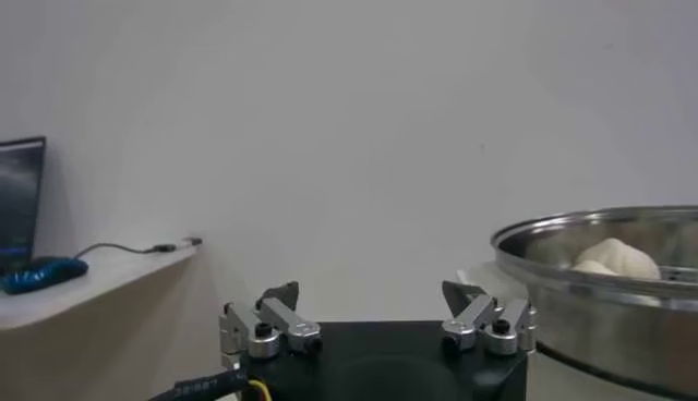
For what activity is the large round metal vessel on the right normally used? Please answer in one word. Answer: Cooking
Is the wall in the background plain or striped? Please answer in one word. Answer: Plain
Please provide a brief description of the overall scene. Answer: The jaws of a black and silver gripper are seen at the bottom of the view, in front of a plain pale wall. To the right stands a shiny round metal vessel holding something white, and to the left a white shelf supports a dark screen and a blue object.
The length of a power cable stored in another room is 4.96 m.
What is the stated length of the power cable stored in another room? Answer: 4.96 m
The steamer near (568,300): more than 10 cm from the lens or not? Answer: Yes
